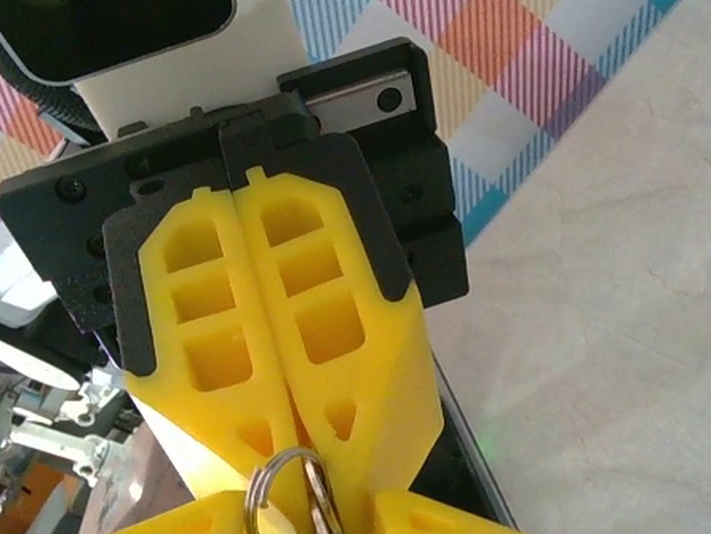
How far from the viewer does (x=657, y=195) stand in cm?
56.8

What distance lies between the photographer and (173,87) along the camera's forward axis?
0.14 m

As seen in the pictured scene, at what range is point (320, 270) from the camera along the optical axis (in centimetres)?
11.1

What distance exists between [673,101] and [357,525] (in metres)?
0.63

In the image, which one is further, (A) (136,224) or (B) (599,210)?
(B) (599,210)

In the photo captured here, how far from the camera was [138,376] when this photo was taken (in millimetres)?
100

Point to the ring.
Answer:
(283, 504)

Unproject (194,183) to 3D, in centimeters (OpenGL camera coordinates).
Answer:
(-3.3, 1.7, -12.7)

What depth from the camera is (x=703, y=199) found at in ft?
1.73

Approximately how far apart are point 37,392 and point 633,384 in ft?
2.85

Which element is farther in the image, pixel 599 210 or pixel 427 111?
pixel 599 210

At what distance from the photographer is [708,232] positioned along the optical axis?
1.666 ft

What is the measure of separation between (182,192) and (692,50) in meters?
0.64

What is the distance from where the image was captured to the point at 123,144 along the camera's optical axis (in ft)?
0.45

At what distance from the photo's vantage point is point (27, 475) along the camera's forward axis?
3.17 meters

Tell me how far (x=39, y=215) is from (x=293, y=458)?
85mm

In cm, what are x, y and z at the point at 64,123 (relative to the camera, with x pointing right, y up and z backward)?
(-10.4, 5.1, -21.7)

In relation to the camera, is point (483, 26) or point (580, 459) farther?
point (483, 26)
